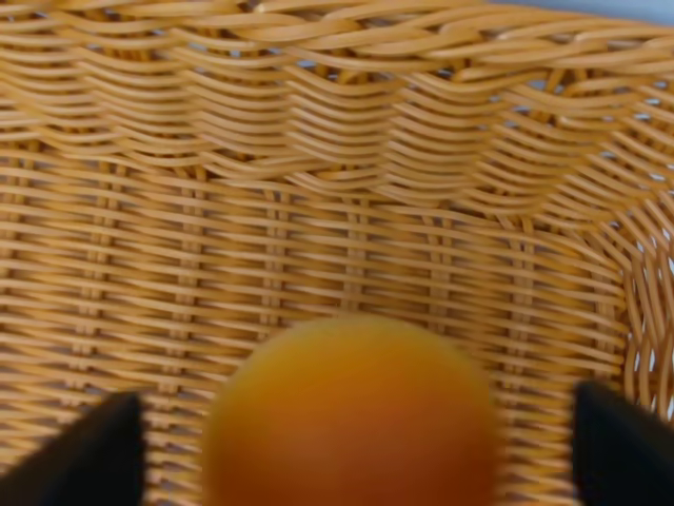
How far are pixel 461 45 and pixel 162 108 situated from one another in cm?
7.6

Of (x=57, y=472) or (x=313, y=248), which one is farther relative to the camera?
(x=313, y=248)

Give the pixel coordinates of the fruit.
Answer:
(351, 415)

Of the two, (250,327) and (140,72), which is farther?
(250,327)

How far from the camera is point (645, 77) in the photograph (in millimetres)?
137

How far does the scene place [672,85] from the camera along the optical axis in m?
0.138

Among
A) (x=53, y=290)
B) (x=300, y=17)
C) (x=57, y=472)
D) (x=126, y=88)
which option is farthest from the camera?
(x=53, y=290)

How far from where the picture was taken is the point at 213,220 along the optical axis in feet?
0.605

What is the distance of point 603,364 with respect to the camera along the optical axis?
185 millimetres

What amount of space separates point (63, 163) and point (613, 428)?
157 millimetres

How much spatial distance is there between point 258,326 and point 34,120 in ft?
0.273

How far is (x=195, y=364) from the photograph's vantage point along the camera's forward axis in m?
0.184

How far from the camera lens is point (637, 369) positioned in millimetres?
180

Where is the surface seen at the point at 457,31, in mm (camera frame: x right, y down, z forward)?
(25, -46, 130)

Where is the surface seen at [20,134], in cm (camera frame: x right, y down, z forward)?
(-8.8, -3.4, 17.9)

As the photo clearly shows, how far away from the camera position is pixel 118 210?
18.3 cm

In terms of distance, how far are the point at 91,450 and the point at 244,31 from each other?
8.8 cm

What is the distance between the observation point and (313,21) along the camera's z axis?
133mm
